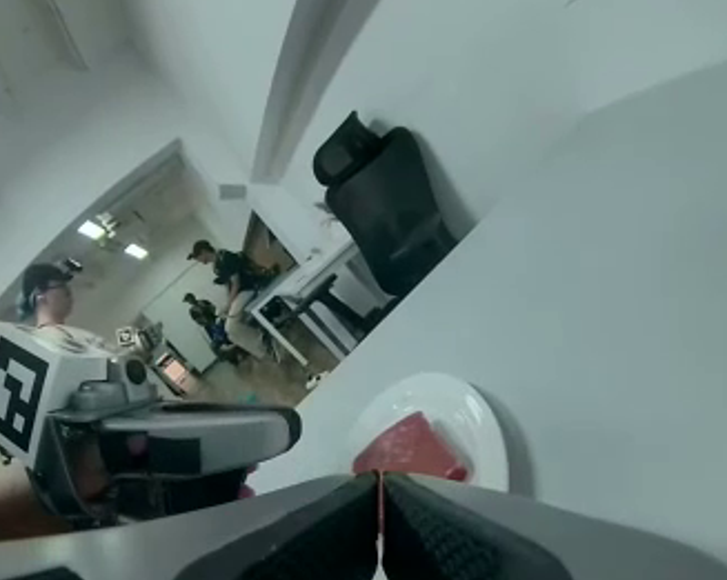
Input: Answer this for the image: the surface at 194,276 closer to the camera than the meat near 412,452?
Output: Nope.
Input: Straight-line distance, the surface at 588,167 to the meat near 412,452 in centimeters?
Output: 44.3
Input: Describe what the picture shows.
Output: A tilted view from a gripper shows a white table with a reddish piece of what looks like meat on a white plate, another gripper-like device on the left, and a black office chair and people in the room behind.
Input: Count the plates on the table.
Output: One plate
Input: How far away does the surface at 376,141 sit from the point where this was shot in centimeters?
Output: 116.8
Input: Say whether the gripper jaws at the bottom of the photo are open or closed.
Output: The gripper jaws are closed, with their tips together.
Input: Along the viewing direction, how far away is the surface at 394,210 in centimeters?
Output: 125.6
